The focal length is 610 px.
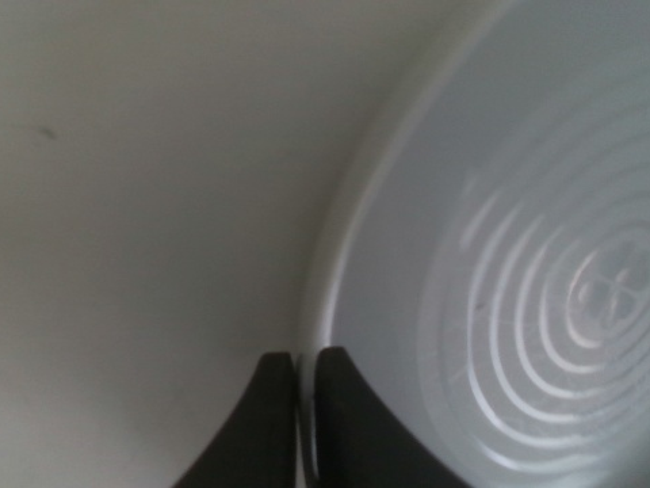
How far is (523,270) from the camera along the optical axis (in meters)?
0.143

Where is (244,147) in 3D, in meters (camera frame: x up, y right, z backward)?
(0.018, -0.015, -0.114)

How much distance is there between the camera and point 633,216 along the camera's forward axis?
15.0 cm

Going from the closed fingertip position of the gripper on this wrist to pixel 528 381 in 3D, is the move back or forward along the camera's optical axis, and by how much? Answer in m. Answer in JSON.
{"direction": "forward", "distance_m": 0.034}

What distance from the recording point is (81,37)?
0.325 ft

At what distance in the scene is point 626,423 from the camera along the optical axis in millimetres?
173

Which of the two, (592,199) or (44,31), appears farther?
(592,199)

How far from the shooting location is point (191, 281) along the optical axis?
0.380ft

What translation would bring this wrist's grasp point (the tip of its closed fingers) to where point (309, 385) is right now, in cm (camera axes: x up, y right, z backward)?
(0.3, 0.0, -0.3)

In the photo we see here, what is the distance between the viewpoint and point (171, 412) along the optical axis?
0.393ft

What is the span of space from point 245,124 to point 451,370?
0.241ft

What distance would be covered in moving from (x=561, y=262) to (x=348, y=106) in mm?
64

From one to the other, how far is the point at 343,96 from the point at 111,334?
63 millimetres

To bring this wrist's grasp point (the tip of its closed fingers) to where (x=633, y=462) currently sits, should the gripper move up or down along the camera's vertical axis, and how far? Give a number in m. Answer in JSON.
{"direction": "down", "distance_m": 0.030}

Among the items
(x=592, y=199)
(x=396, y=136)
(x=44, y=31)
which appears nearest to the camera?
(x=44, y=31)

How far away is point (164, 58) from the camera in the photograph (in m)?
0.105

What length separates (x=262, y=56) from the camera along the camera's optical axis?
112mm

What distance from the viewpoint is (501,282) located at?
14.1cm

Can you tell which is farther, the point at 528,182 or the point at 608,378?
the point at 608,378

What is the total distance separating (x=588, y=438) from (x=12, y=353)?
0.470 feet

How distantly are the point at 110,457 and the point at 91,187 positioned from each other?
0.052 meters

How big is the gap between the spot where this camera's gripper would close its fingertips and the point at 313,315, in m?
0.018

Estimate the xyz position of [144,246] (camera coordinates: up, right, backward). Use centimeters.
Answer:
(0.0, -3.3, -11.1)

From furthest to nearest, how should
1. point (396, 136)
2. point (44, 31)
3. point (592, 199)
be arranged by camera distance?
point (592, 199)
point (396, 136)
point (44, 31)

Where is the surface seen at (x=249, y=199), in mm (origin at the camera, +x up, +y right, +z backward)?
(8, -14, -117)
